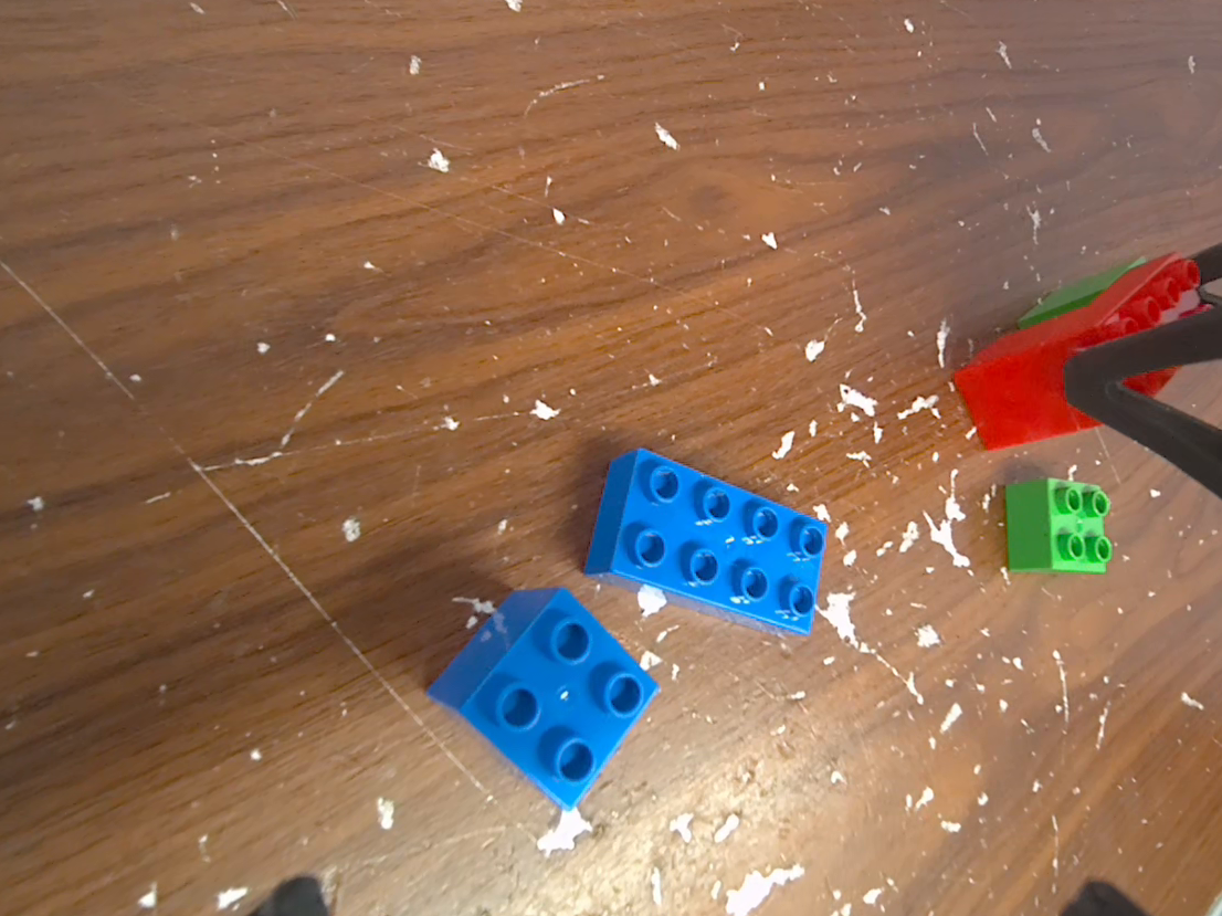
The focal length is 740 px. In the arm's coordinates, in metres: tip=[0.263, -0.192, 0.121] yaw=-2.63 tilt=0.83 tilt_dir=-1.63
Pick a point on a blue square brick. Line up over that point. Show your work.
Blue square brick: at (544, 682)
Spot straight below the gripper: (525, 774)
Offset right in the image ≈ 0.003 m
Offset up in the image ≈ 0.017 m
Image right, in the arm's axes = (cos(yaw), sin(yaw)) = (cos(-2.63), sin(-2.63)) = (-0.872, -0.490)
Image up, in the arm's axes = (-sin(yaw), cos(yaw)) = (0.490, -0.872)
Move = offset right * image right + offset up * image up = 0.003 * (-0.872, -0.490) + 0.017 * (0.490, -0.872) = (0.006, -0.016) m
Target = tip + move = (0.263, -0.192) + (0.006, -0.016) = (0.269, -0.208) m
Length of the move = sqrt(0.006^2 + (-0.016)^2) = 0.017 m
Lined up already (within 0.02 m)? 0.017 < 0.02, so yes
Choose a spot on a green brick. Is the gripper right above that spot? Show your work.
Green brick: at (1052, 512)
Spot straight below the gripper: (525, 774)
Offset right in the image ≈ 0.202 m
Offset up in the image ≈ 0.063 m
Image right, in the arm's axes = (cos(yaw), sin(yaw)) = (cos(-2.63), sin(-2.63)) = (-0.872, -0.490)
Image up, in the arm's axes = (-sin(yaw), cos(yaw)) = (0.490, -0.872)
Move = offset right * image right + offset up * image up = 0.202 * (-0.872, -0.490) + 0.063 * (0.490, -0.872) = (-0.145, -0.154) m
Target = tip + move = (0.263, -0.192) + (-0.145, -0.154) = (0.118, -0.346) m
Length of the move = sqrt((-0.145)^2 + (-0.154)^2) = 0.212 m
Lined up (within 0.02 m)? 0.212 >= 0.02, so no
